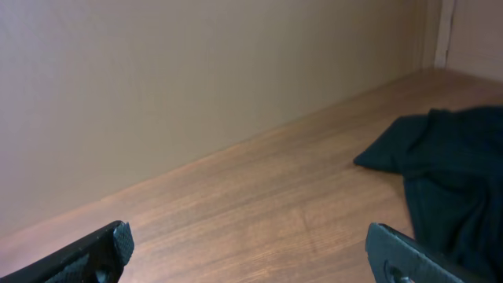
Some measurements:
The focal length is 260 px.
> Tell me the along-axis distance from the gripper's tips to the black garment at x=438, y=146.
The along-axis distance from the fingertips to the black garment at x=438, y=146 works out to 29.5 centimetres.
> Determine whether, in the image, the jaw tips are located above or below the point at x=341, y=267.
The jaw tips appear above the point at x=341, y=267 in the image.
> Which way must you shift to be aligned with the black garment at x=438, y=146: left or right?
The black garment at x=438, y=146 lies to the gripper's right.
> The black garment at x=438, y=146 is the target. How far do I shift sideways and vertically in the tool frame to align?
To line the gripper up with the black garment at x=438, y=146 in its own frame, it should move 30.2 centimetres to the right and 10.6 centimetres down.
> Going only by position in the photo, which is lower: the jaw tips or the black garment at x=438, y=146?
In the photo, the jaw tips appear lower than the black garment at x=438, y=146.
